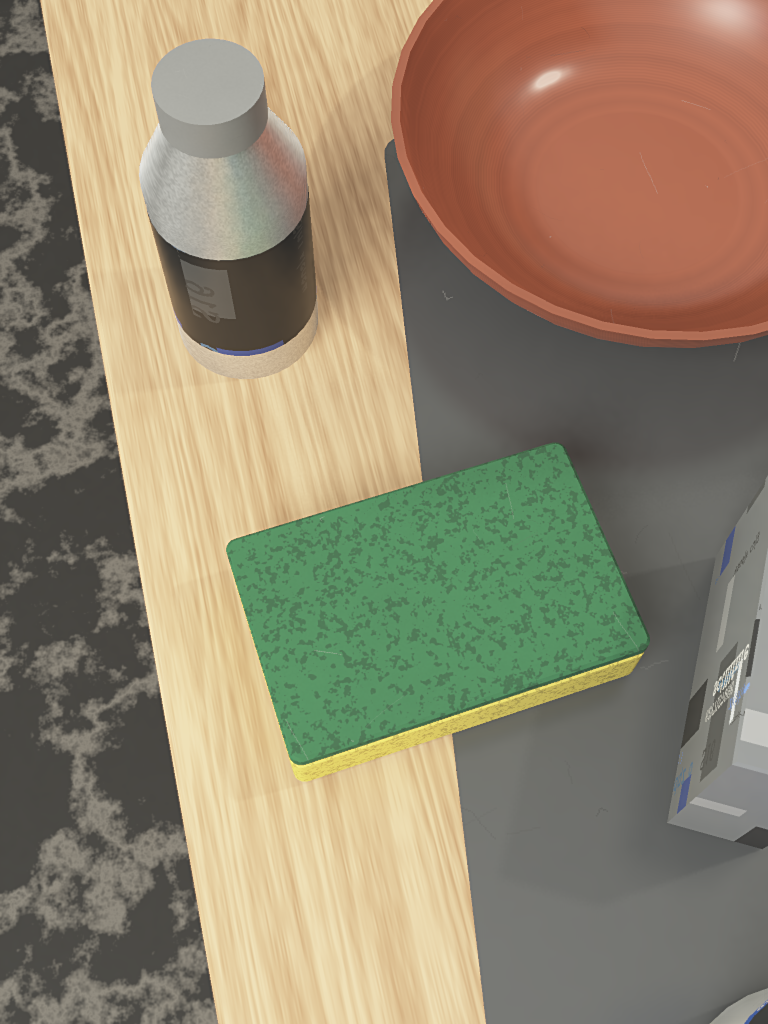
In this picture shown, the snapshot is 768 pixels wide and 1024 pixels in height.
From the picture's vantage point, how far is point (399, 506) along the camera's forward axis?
37.3 centimetres

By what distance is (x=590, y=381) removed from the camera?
422mm

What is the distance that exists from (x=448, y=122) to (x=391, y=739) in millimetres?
224

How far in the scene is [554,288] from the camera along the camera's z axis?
42.7 cm

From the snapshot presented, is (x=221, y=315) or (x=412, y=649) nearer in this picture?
(x=412, y=649)

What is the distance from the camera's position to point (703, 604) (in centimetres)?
38.9

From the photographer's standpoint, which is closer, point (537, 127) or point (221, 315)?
point (221, 315)

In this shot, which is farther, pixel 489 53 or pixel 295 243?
pixel 489 53

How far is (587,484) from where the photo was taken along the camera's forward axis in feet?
1.333

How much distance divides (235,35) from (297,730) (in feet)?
0.945

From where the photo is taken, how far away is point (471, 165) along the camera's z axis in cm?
44.6

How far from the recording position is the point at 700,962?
0.345 metres

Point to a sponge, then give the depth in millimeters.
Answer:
(434,609), 359 millimeters

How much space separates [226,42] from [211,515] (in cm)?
14.5

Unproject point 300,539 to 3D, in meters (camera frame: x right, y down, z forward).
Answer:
(-0.025, 0.008, 0.368)

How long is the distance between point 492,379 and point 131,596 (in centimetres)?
100.1

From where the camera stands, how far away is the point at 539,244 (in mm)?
440

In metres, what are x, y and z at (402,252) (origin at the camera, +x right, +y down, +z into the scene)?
(0.007, -0.093, 0.444)
